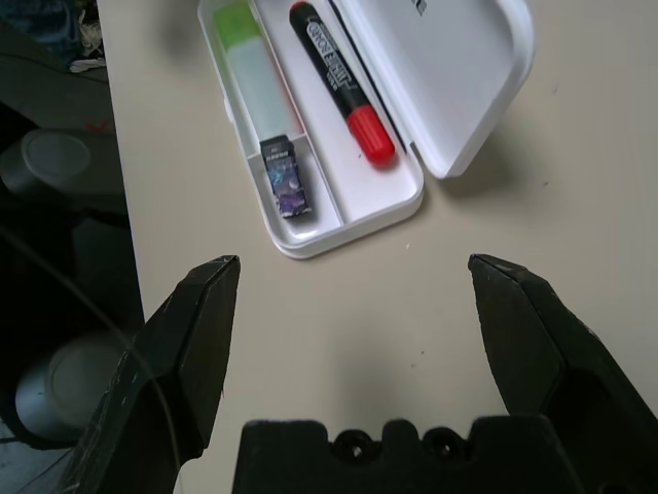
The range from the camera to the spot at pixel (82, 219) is 46 cm.
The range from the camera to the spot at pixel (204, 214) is 23 cm.
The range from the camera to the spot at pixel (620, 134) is 20 cm.
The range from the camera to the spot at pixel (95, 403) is 33 cm.
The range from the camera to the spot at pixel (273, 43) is 26 cm.
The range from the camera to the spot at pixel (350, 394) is 19 cm.
